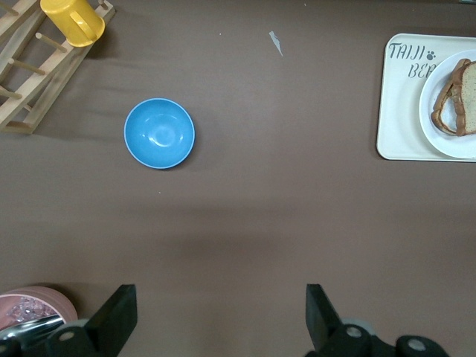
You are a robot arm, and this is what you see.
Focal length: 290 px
Input: What is the true 3D distance from the plate at x=457, y=146 to the blue bowl at x=159, y=130?
Output: 66.0cm
Input: Can I get the width of the blue bowl at x=159, y=130?
Output: 13.2cm
Input: What's the depth of the blue bowl at x=159, y=130 in this frame?
Output: 59.1cm
